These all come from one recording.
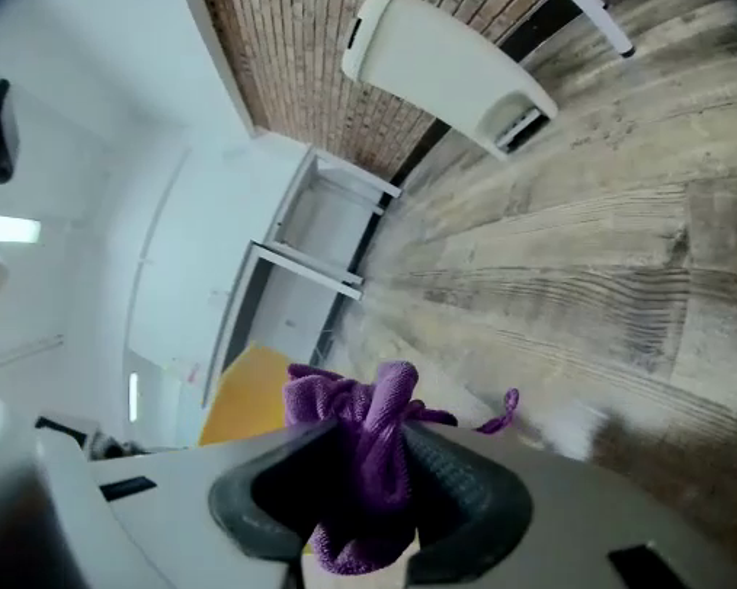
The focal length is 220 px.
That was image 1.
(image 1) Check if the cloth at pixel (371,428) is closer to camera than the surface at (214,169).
Yes
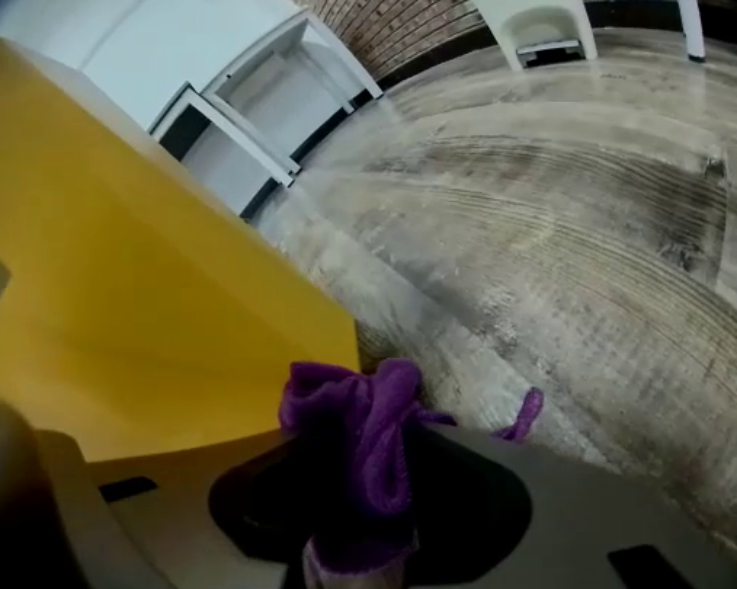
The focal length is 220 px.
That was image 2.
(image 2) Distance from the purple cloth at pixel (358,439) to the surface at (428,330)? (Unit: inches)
3.1 inches
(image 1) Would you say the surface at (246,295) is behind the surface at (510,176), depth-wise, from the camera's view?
Yes
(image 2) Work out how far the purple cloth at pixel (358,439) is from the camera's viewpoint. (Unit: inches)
3.6 inches
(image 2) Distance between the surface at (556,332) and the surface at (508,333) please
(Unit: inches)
1.0 inches
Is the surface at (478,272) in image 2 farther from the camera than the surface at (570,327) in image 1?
No
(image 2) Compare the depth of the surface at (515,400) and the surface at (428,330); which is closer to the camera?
The surface at (515,400)
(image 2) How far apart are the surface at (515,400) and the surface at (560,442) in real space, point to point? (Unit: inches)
1.1 inches
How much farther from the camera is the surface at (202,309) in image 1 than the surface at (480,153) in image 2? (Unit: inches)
62.4 inches
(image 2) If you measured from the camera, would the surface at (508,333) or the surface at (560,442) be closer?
The surface at (560,442)
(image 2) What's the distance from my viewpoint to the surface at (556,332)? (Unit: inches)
3.5 inches
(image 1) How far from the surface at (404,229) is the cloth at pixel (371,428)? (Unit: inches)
40.8 inches
